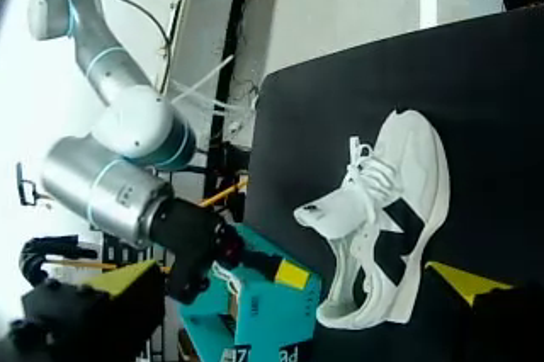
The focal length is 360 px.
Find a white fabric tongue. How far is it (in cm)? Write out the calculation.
Pixel: (337, 214)
Opposite edges: (324, 197), (342, 236)
Span in pixels = √((342 − 324)² + (236 − 197)²) = 43 px
Real span ≈ 4.7 cm
Depth = focal length × real span / span in pixels = 360 × 4.7 / 43 = 39.3 cm
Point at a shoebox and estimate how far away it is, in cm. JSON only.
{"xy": [250, 337], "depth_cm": 53.7}
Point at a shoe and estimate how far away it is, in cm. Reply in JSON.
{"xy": [378, 220], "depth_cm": 39.0}
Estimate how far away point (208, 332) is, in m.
0.809
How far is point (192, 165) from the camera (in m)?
3.233
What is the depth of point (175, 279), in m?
0.364
